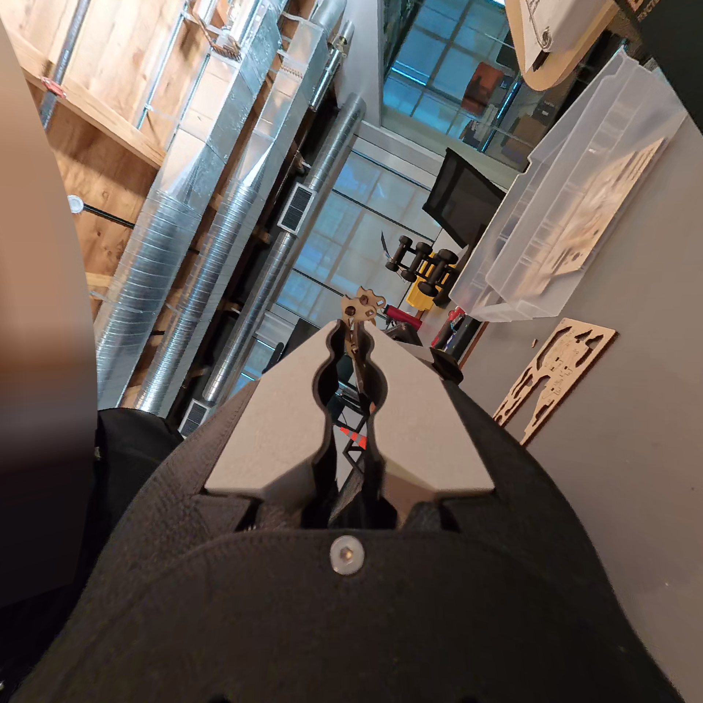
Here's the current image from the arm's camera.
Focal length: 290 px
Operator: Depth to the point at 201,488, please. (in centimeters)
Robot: About 6.3 cm.
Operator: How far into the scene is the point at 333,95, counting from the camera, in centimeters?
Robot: About 445.5 cm.
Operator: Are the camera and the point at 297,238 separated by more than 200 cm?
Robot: Yes.
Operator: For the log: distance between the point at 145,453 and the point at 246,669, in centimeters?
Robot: About 35.3 cm.
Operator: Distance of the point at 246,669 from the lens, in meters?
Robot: About 0.038 m.
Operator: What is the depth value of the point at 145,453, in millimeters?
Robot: About 316 mm.
